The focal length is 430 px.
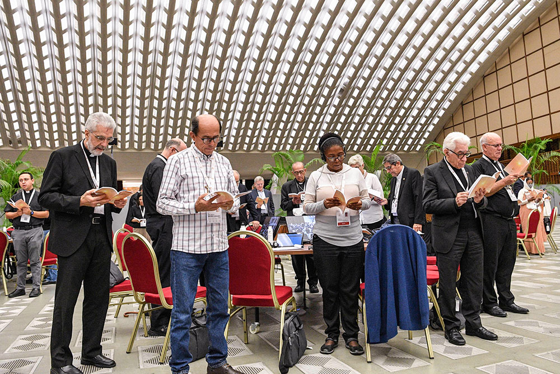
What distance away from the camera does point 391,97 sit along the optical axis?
79.9 ft

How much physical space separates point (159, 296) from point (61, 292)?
2.07 feet

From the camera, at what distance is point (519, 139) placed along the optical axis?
1981cm

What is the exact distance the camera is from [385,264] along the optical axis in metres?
3.01

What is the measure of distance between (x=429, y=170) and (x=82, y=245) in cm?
267

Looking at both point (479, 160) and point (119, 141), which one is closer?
point (479, 160)

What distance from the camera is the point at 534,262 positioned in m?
7.28

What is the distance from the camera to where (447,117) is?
2552 centimetres

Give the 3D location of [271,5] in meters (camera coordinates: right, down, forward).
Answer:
(-0.33, -7.29, 17.39)

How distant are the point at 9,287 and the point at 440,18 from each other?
18949 mm

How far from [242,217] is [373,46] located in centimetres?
1592

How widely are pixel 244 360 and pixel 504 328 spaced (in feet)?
7.12

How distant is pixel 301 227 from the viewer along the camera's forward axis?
4438 mm

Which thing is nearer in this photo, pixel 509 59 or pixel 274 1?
pixel 274 1

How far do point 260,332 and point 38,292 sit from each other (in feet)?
13.5

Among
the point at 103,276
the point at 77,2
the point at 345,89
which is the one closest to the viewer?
the point at 103,276

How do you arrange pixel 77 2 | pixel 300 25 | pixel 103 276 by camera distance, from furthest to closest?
pixel 300 25, pixel 77 2, pixel 103 276

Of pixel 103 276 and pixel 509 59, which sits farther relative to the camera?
pixel 509 59

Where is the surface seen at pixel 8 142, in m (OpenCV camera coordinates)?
(-13.84, -2.25, 21.95)

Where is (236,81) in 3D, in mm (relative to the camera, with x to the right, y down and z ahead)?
(-2146, -5234, 21328)

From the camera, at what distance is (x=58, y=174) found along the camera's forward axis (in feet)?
9.32

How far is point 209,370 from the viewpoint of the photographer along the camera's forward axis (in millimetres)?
2629

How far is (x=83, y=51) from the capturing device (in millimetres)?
17969
